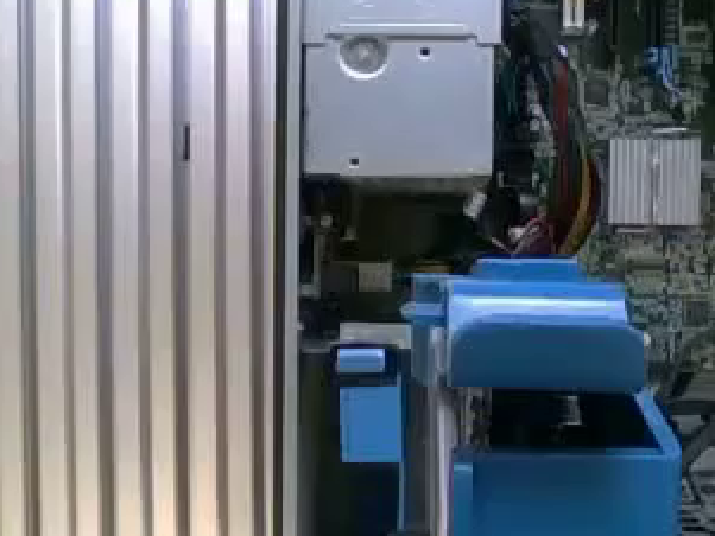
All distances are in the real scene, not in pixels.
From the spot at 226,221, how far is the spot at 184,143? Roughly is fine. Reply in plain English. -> Around 2 inches.
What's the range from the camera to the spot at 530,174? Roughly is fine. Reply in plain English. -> Roughly 17 inches.
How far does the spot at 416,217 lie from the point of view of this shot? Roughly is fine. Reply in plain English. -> Its depth is about 17 inches.
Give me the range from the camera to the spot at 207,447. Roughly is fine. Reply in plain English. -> 19 inches or so.
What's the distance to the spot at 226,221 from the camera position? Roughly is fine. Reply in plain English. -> I'd estimate 19 inches.
